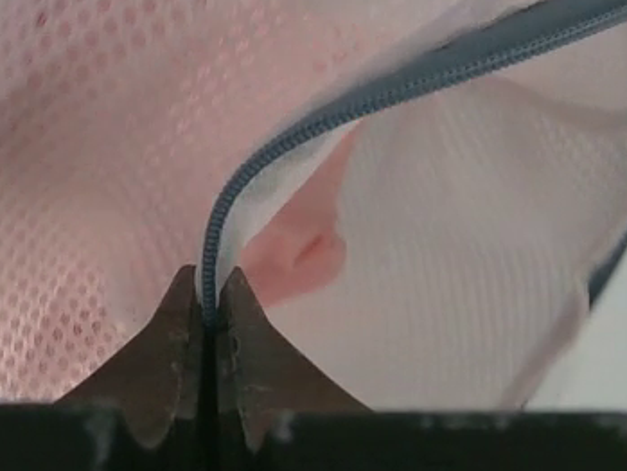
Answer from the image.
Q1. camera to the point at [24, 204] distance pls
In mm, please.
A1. 132 mm.

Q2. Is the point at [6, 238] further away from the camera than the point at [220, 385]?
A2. yes

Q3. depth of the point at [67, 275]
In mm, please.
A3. 136 mm from the camera.

